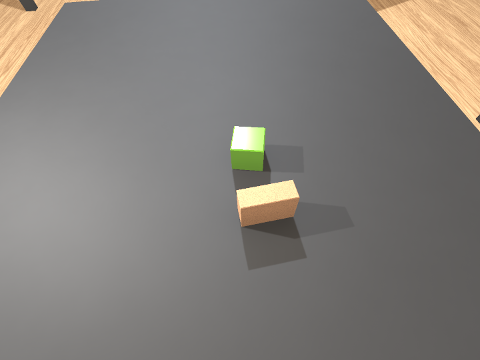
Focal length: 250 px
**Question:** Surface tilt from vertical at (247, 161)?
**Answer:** 0 deg.

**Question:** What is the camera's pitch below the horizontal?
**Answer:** 56 deg.

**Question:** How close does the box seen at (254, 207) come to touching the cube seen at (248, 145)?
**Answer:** 0.053 metres.

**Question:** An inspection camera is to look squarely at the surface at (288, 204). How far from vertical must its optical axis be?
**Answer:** 90 deg.

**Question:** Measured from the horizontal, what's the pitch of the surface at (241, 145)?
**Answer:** 0 deg.

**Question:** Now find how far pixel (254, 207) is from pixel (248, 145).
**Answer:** 0.095 metres.

